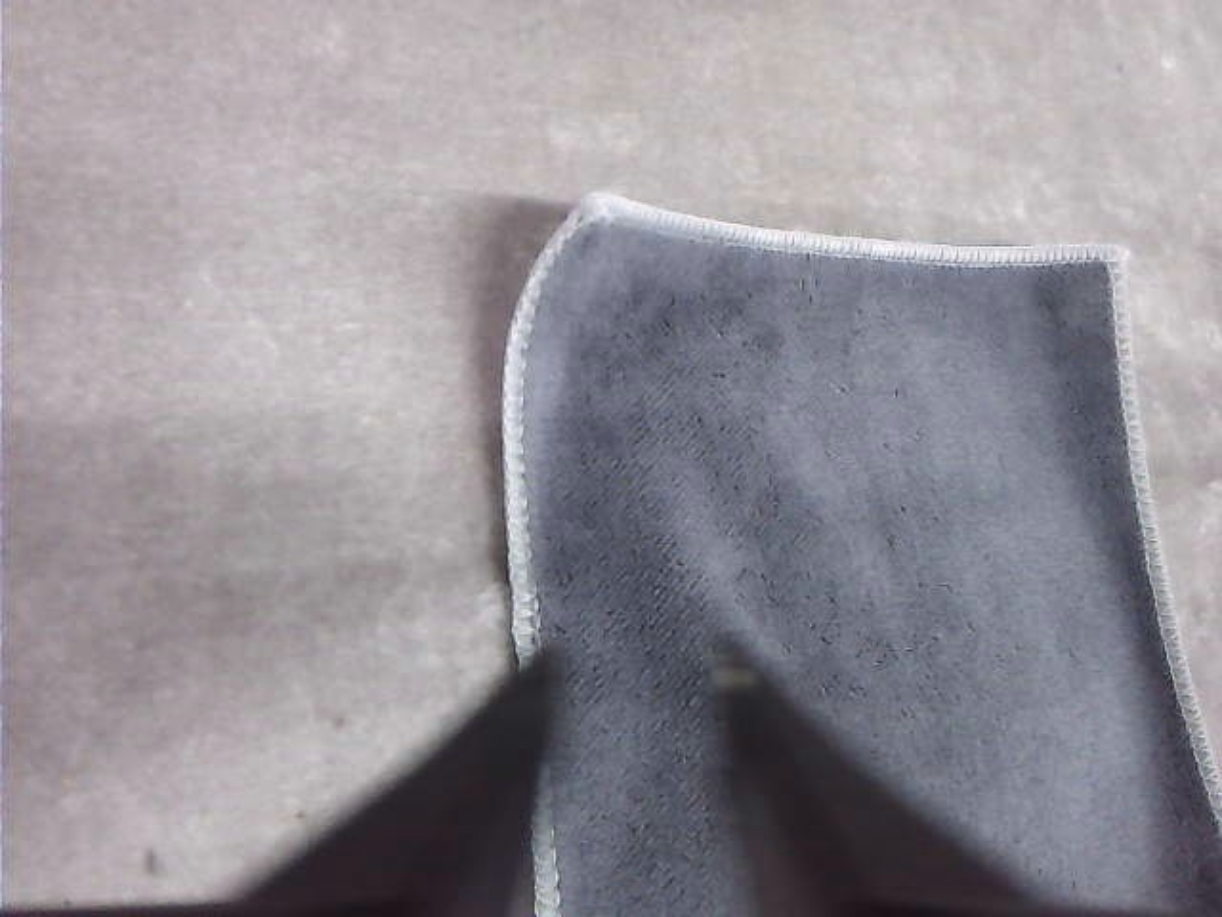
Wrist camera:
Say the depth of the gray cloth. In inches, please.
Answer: 11.0
